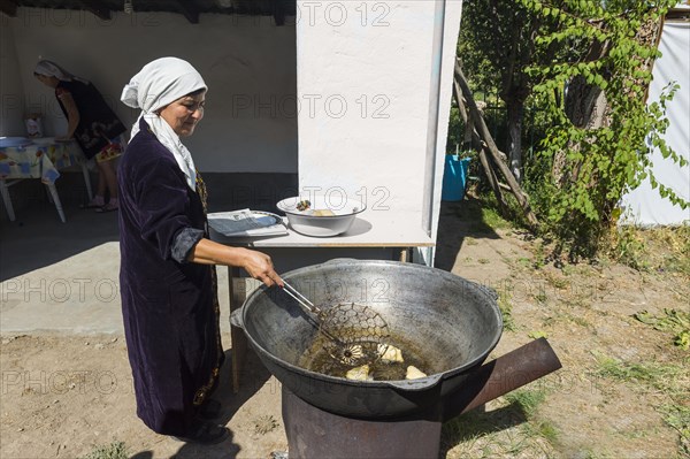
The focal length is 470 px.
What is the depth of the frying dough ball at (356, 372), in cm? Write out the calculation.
Opposite edges: (346, 373), (369, 373)
Actual size ≈ 9.1 cm
Size in the image = 369 − 346 = 23 px
Distance from the camera = focal length × actual size ÷ size in the image = 470 × 9.1 ÷ 23 = 186.0 cm
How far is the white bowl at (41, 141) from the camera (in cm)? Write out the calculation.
Opposite edges: (31, 142), (54, 140)
Actual size ≈ 27.3 cm
Size in the image = √((54 − 31)² + (142 − 140)²) = 23 px
Distance from the camera = focal length × actual size ÷ size in the image = 470 × 27.3 ÷ 23 = 557.9 cm
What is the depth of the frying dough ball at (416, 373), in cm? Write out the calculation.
Opposite edges: (405, 375), (427, 375)
Actual size ≈ 8.5 cm
Size in the image = 427 − 405 = 22 px
Distance from the camera = focal length × actual size ÷ size in the image = 470 × 8.5 ÷ 22 = 181.6 cm
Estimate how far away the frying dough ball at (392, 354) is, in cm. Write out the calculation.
Opposite edges: (377, 353), (402, 353)
Actual size ≈ 10.4 cm
Size in the image = 402 − 377 = 25 px
Distance from the camera = focal length × actual size ÷ size in the image = 470 × 10.4 ÷ 25 = 195.5 cm
